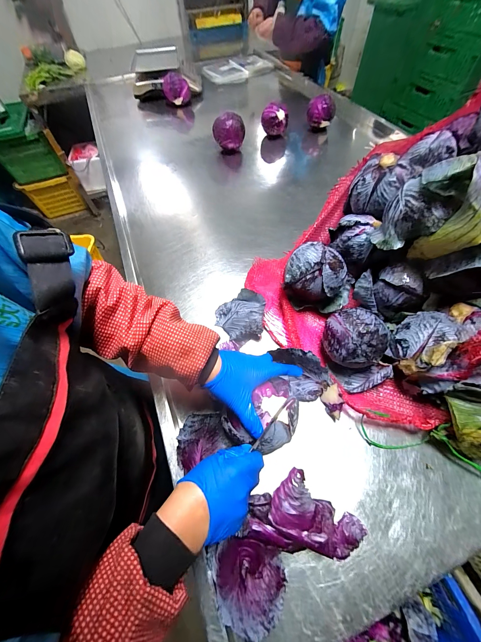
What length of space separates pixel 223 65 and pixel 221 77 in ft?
0.306

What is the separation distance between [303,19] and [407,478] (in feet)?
5.951

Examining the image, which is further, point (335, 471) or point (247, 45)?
point (247, 45)

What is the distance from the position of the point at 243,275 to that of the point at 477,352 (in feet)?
1.543

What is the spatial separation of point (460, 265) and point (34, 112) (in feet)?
7.914

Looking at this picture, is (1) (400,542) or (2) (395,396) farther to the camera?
(2) (395,396)

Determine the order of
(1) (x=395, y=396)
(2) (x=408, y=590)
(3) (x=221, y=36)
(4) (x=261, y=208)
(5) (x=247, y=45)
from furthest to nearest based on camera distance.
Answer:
(3) (x=221, y=36)
(5) (x=247, y=45)
(4) (x=261, y=208)
(1) (x=395, y=396)
(2) (x=408, y=590)

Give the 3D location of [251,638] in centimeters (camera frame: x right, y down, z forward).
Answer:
(1.3, 36.2, 27.7)

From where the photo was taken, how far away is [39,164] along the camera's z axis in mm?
1838

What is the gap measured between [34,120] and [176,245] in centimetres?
188.0

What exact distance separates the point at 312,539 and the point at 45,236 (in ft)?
1.522

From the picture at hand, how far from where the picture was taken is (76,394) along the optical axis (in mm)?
226

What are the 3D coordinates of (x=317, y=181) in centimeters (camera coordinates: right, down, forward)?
(26.2, -47.2, 82.7)

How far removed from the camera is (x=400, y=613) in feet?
2.278

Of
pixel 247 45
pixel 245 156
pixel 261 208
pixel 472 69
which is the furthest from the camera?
pixel 247 45

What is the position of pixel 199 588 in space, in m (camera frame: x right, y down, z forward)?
(-0.052, 0.337, 0.307)

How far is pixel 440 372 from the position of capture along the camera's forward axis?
1.288ft

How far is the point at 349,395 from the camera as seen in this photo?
46.1cm

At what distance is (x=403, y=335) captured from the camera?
0.433 meters

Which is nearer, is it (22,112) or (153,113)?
(153,113)

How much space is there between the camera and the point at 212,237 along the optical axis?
29.15 inches

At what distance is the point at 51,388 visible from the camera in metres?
0.200

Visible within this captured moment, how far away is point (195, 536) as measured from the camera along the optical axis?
0.256m
